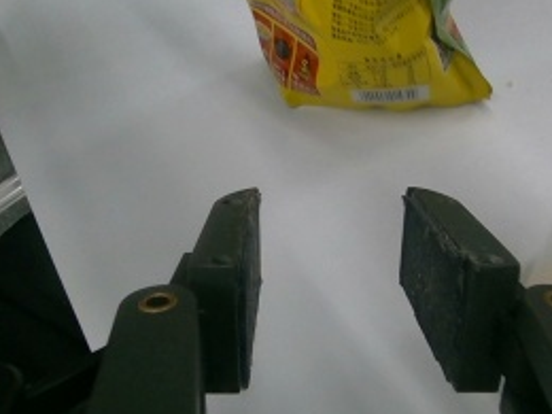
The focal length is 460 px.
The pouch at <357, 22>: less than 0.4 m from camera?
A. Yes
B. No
A

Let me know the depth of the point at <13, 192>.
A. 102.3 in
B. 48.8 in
B

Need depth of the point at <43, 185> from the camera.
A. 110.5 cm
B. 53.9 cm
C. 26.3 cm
C

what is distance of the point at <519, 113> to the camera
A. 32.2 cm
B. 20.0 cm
B

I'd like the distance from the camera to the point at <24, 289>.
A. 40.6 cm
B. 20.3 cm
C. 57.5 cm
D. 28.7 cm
D

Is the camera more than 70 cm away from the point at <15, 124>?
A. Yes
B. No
B

